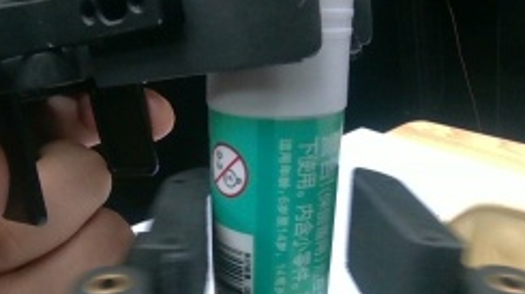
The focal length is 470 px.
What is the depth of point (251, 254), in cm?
8.8
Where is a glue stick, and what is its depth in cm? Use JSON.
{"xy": [277, 106], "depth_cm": 7.7}
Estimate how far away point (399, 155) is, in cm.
57.4
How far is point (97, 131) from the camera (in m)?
0.154
